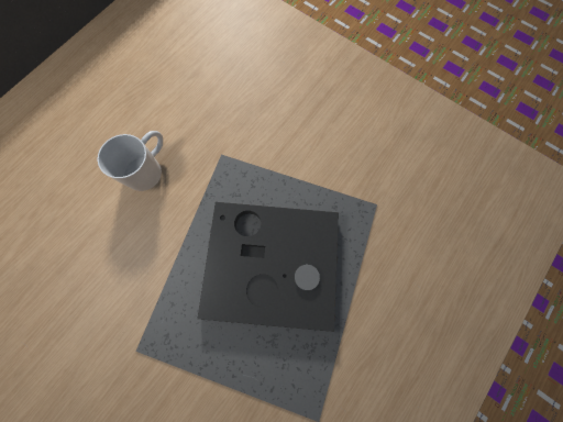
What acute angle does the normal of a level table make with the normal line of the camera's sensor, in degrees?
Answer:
15
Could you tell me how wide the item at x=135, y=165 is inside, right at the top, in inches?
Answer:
3.0
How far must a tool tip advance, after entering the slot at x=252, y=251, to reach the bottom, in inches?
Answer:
0.8
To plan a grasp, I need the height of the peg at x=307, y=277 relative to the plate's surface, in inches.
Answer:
0.3
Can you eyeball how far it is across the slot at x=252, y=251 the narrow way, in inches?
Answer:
0.8
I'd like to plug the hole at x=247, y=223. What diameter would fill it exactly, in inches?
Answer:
1.8
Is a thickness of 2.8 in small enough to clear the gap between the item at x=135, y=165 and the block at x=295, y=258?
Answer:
yep
